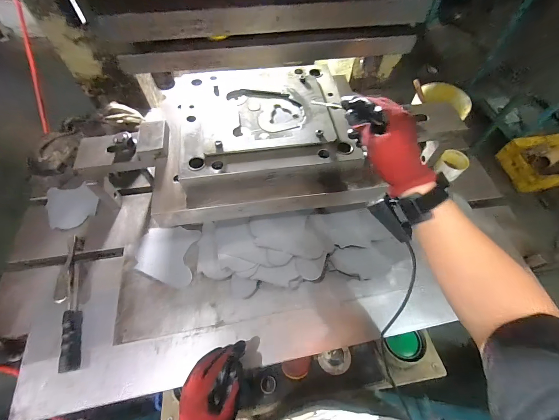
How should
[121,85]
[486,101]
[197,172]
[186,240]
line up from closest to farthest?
[197,172] → [186,240] → [121,85] → [486,101]

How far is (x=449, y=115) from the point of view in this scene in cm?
63.6

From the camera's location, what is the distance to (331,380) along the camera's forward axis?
536mm

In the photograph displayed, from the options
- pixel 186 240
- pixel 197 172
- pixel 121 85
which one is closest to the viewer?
pixel 197 172

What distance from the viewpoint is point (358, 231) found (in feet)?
1.797

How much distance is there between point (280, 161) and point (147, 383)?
451mm

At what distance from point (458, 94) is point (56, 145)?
1032mm

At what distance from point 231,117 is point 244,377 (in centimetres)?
50.2

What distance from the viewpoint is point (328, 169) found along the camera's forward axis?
485 mm

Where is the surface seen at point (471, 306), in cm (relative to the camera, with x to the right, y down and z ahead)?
(21.7, 10.8, 30.5)

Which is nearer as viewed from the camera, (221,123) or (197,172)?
(197,172)

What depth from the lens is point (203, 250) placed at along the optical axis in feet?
1.850

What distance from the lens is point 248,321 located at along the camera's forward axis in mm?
515

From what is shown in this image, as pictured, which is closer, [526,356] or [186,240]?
[526,356]

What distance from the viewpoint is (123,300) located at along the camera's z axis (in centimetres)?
53.3

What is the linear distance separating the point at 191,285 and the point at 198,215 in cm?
15.8

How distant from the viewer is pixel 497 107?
191.4cm

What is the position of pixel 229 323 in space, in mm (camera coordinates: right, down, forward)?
(-95, 215, 513)

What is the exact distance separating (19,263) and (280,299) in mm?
546

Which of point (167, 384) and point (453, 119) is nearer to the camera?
point (167, 384)

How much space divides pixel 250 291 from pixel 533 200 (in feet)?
6.414

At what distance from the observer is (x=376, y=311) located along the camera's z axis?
56.2cm

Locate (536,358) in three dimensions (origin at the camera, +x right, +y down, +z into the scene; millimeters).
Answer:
(230, 133, 243)
